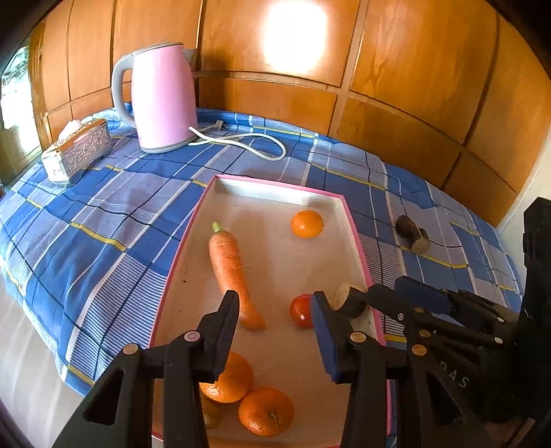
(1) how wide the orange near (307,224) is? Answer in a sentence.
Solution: A gripper closing on the orange near (307,224) needs an opening of about 41 mm.
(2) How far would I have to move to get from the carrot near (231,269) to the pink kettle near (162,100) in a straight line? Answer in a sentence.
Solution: Measured in 3D, the distance from the carrot near (231,269) to the pink kettle near (162,100) is 362 mm.
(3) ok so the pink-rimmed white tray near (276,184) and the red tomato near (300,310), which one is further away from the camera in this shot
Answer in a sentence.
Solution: In terms of distance to the camera, between the pink-rimmed white tray near (276,184) and the red tomato near (300,310) the larger belongs to the pink-rimmed white tray.
